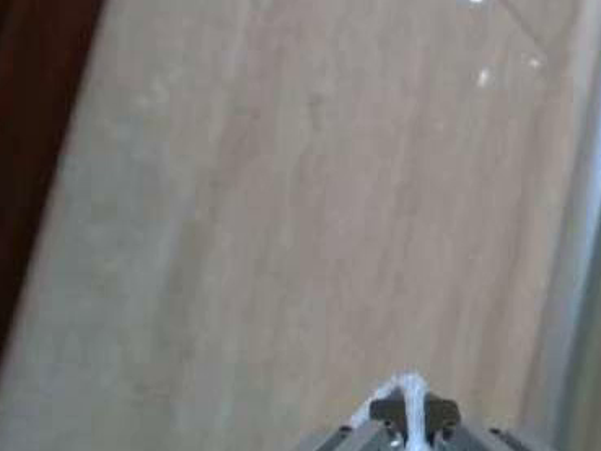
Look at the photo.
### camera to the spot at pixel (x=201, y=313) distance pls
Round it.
35 cm

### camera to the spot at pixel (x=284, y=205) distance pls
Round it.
37 cm

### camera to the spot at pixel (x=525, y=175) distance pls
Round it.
50 cm

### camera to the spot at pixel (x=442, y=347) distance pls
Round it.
46 cm

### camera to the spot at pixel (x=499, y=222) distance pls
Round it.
49 cm

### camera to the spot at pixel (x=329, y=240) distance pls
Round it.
39 cm

